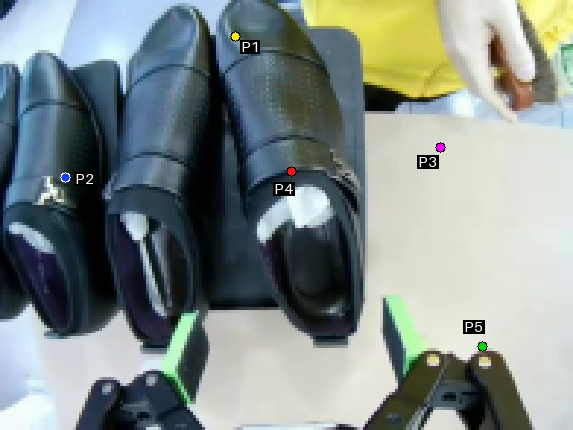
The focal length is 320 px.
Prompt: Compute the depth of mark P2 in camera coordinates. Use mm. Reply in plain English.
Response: Maybe 218 mm.

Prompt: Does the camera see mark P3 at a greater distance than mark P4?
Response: Yep.

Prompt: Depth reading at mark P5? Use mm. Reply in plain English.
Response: Depth: 353 mm.

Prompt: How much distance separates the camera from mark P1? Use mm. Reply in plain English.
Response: It's roughly 213 mm from the lens.

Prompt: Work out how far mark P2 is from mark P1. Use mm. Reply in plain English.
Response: Around 173 mm, point to point.

